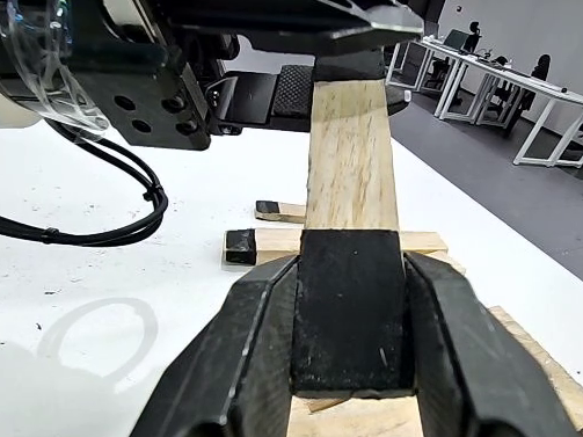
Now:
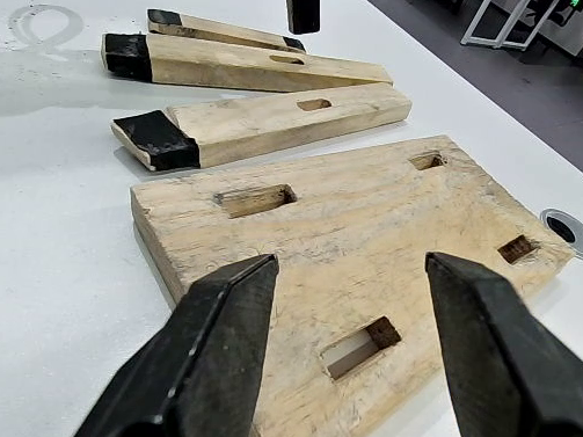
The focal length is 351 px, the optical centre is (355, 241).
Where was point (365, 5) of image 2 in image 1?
[424, 165]
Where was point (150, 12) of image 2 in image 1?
[257, 203]
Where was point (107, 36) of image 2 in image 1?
[228, 233]
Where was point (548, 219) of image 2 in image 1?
out of view
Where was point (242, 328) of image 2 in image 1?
on the gripper
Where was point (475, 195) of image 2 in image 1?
hidden
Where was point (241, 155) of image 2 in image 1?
hidden
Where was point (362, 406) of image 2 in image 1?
out of view
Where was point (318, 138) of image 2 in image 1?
hidden
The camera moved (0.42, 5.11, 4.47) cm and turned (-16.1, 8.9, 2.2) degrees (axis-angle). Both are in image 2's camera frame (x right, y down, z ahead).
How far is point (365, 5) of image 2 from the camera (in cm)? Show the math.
Match in image 1: (424, 165)
Lens distortion: small
Without the rotation = (424, 165) rotated by (16.1, -8.9, -2.2) degrees = (367, 52)
Shift in y = 52 - 5 = 47 px
Pixels from centre = 52 - 241 = -189 px
Depth = (focal length * move down - pixels from centre * move ahead) / shift = (351 * 5.11 - (-189) * 4.47) / 47 = (1793.61 - (-844.83)) / 47 = 2638.44 / 47 = 56.1 cm
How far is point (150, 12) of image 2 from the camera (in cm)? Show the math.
Match in image 1: (257, 203)
Lens distortion: small
Without the rotation = (257, 203) rotated by (16.1, -8.9, -2.2) degrees = (181, 97)
Shift in y = 97 - 12 = 85 px
Pixels from centre = 97 - 241 = -144 px
Depth = (focal length * move down - pixels from centre * move ahead) / shift = (351 * 5.11 - (-144) * 4.47) / 85 = (1793.61 - (-643.68)) / 85 = 2437.29 / 85 = 28.7 cm
